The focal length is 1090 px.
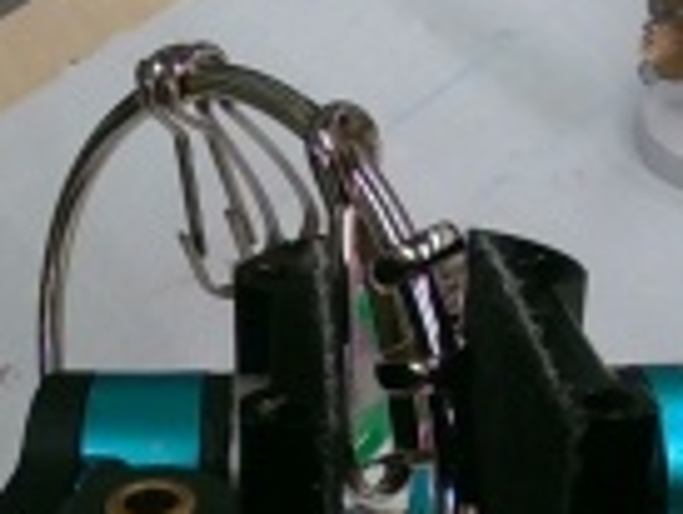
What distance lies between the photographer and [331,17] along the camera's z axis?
1.583 feet

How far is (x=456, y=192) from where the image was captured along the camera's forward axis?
1.351ft

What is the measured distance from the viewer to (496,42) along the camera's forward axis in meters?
0.457

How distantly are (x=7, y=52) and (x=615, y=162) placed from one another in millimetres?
300

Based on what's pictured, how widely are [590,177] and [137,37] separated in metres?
0.219

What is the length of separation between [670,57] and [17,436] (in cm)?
26.5

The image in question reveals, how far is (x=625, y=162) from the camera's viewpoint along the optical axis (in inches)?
16.10

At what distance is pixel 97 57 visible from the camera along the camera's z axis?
1.618 feet

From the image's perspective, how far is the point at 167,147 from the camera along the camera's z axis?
451 millimetres

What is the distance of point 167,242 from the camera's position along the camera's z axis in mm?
422

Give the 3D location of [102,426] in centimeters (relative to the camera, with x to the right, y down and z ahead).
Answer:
(-1.9, 1.4, 8.6)

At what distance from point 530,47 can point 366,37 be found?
70 millimetres

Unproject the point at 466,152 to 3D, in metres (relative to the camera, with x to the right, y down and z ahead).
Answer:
(0.048, -0.040, 0.424)

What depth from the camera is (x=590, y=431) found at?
77mm

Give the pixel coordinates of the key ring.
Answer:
(57, 261)
